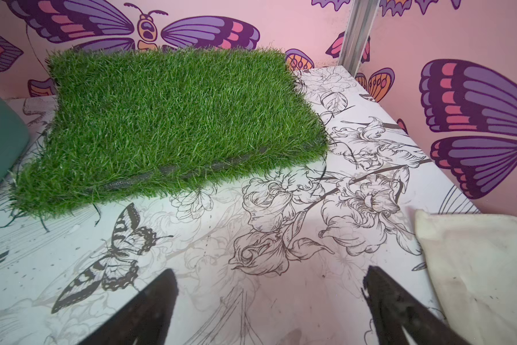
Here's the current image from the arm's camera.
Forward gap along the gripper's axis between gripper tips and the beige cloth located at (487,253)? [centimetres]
6.2 centimetres.

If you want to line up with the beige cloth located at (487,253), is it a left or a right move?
Right.

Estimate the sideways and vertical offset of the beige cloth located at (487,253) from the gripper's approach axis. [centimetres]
Right by 19.2 centimetres, then down by 5.2 centimetres.

